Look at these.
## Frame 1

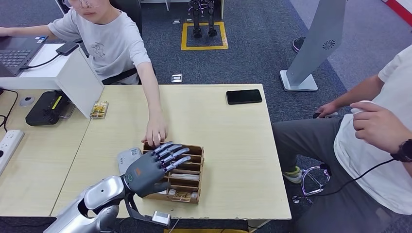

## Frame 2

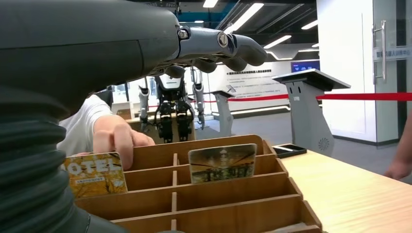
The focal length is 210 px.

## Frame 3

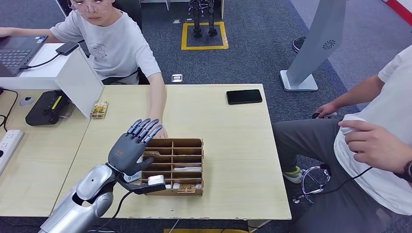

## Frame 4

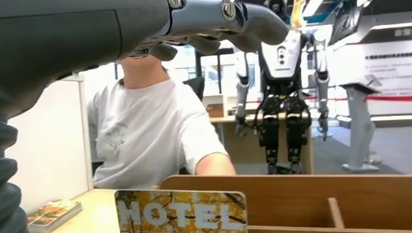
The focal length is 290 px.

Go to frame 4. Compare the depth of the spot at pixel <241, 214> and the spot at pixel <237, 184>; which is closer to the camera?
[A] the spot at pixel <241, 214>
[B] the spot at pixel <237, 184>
[A]
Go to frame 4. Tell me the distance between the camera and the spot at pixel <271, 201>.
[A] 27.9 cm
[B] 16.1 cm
[B]
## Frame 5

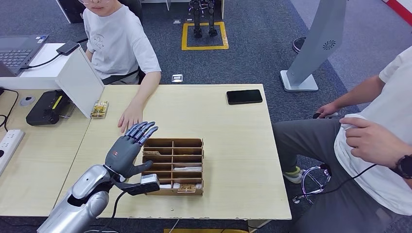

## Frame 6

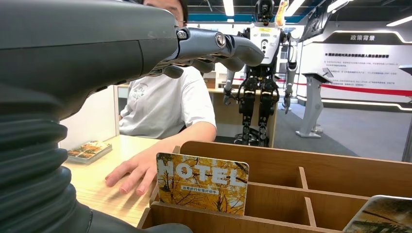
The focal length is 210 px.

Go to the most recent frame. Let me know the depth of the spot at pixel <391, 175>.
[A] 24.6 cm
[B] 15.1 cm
[B]
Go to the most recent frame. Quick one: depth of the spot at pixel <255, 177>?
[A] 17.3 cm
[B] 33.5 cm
[A]
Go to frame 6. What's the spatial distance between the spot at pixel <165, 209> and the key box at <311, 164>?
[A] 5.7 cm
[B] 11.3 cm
[B]
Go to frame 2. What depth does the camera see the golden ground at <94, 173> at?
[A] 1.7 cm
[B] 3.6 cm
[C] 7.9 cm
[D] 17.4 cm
[D]
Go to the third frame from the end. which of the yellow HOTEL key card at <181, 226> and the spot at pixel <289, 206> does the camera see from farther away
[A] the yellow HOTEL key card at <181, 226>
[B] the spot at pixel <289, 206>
[B]
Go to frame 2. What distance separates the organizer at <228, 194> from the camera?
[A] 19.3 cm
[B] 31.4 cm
[A]
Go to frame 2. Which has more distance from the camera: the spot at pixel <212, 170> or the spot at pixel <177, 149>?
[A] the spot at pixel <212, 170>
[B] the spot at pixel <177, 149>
[B]
